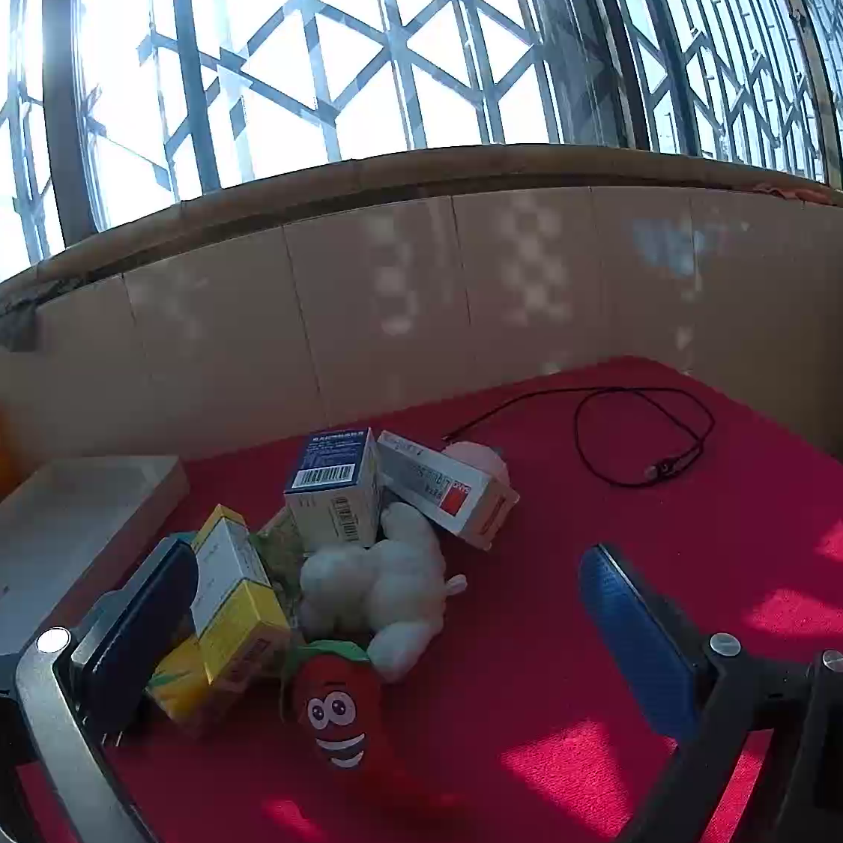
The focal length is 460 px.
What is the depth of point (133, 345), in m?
0.49
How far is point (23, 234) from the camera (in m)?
0.56
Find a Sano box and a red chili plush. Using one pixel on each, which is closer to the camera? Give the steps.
Sano box: pixel (453, 494), depth ~ 29.5 cm
Red chili plush: pixel (337, 683), depth ~ 19.9 cm
Depths: 19.9 < 29.5
Answer: red chili plush
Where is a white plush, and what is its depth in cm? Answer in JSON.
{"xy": [391, 588], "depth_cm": 26.0}
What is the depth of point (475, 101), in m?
0.65
